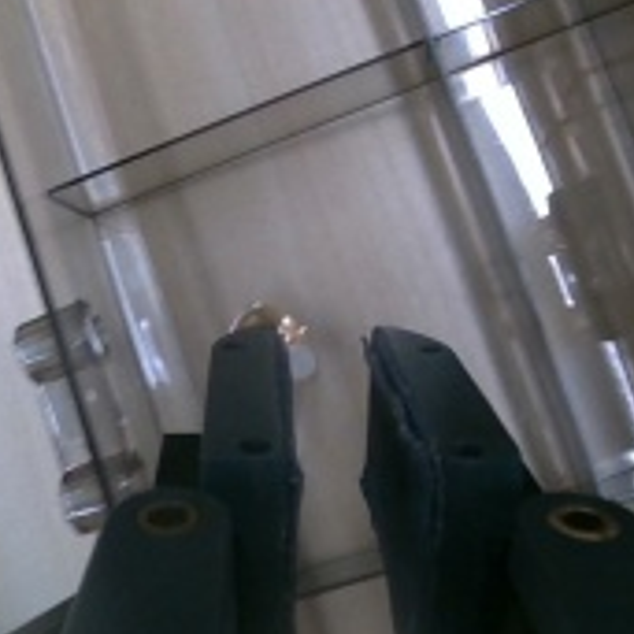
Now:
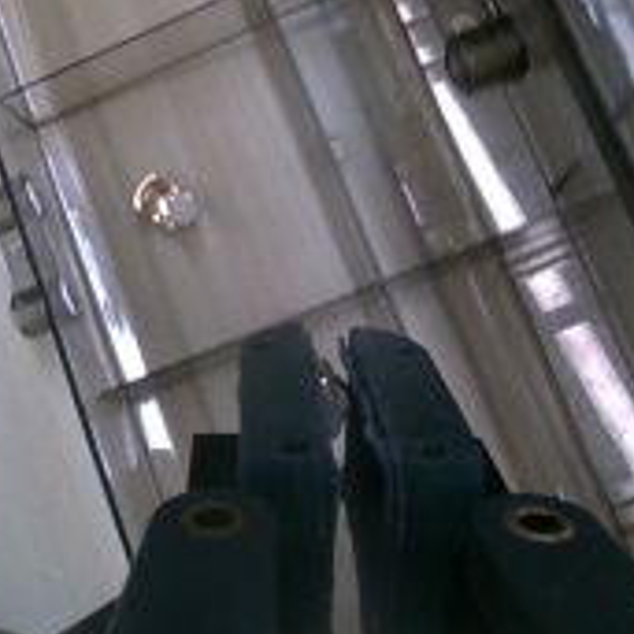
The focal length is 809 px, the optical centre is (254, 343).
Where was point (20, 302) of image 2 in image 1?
[67, 481]
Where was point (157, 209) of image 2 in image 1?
hidden
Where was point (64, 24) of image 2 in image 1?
[135, 70]
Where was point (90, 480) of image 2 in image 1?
out of view
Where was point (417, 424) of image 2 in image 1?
on the gripper
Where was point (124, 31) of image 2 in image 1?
[217, 84]
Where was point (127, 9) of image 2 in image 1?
[223, 53]
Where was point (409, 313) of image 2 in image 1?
hidden
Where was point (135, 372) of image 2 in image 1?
hidden
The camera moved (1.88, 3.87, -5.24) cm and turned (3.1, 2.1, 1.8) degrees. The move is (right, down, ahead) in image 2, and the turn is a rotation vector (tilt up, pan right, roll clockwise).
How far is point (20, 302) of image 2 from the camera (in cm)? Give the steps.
In image 1: (67, 481)
Lens distortion: small
Without the rotation = (67, 481) rotated by (-3.1, -2.1, -1.8) degrees = (38, 534)
Disparity in y = 534 - 302 = 232 px
Pixels from centre = 534 - 343 = 191 px
Depth = (focal length * move down - pixels from centre * move ahead) / disparity = (809 * 3.87 - 191 * (-5.24)) / 232 = (3130.83 - (-1000.84)) / 232 = 4131.67 / 232 = 17.8 cm
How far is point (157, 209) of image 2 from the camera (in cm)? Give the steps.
In image 1: hidden, so can't triangulate
Depth by eye ≈ 19.1 cm
